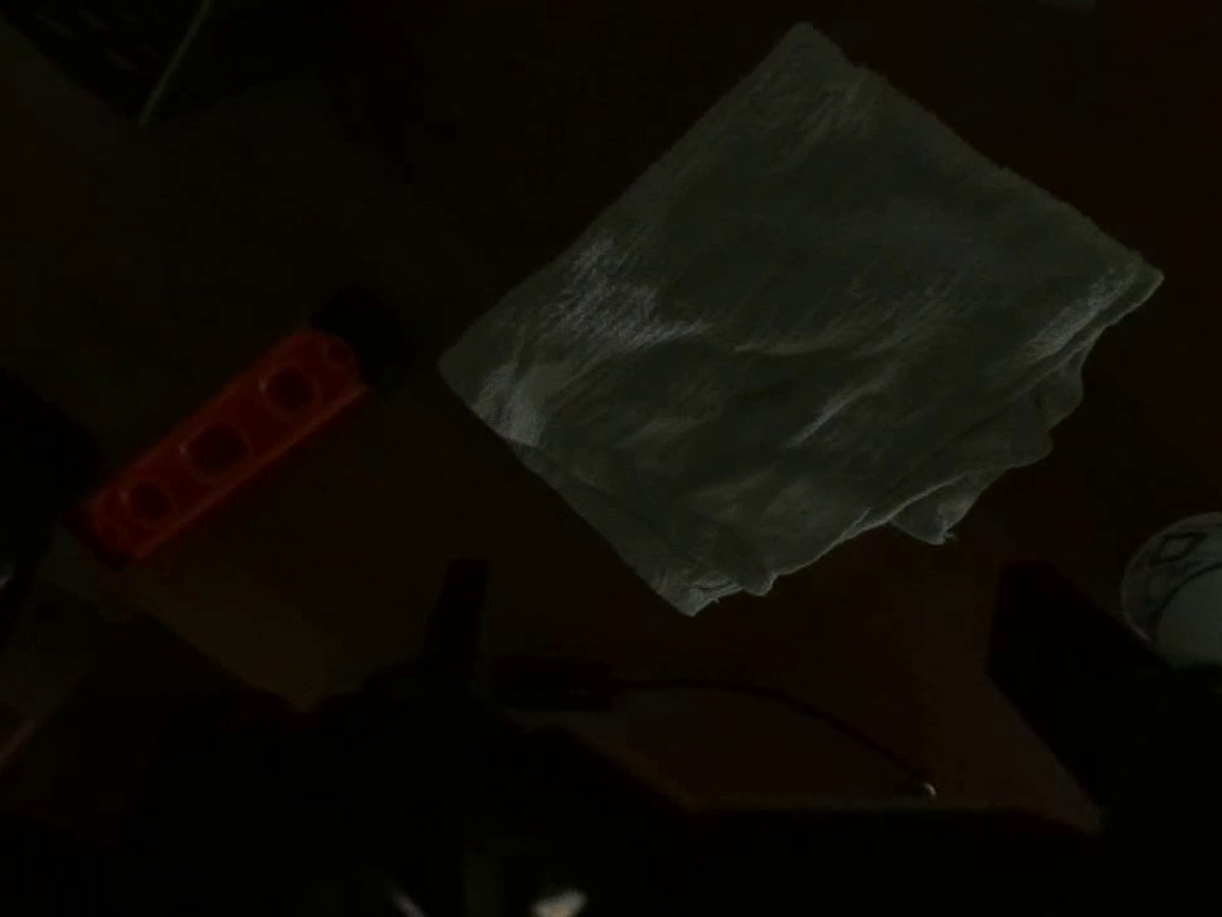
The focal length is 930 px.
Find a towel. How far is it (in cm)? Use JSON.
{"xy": [778, 367], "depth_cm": 39.7}
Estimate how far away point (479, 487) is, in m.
0.474
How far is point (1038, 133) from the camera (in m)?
0.351
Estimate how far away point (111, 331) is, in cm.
46.4
